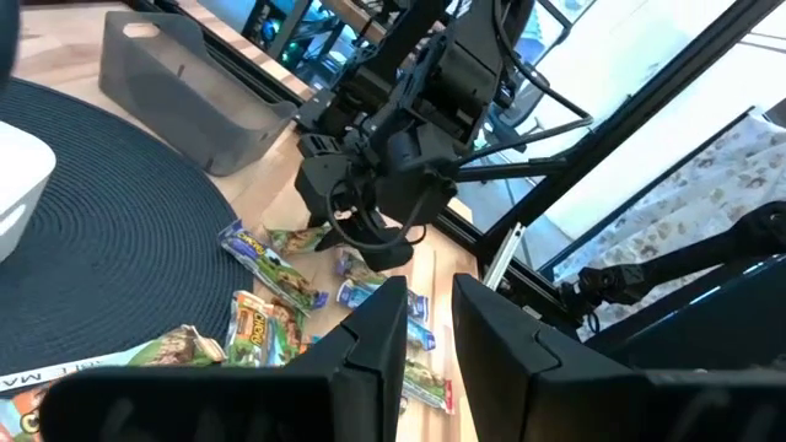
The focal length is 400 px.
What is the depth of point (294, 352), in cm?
35.3
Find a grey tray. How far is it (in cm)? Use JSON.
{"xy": [165, 80], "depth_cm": 42.4}
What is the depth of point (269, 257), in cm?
41.4
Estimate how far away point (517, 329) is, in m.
0.072
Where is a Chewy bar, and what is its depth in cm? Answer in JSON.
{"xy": [272, 269], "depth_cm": 40.8}
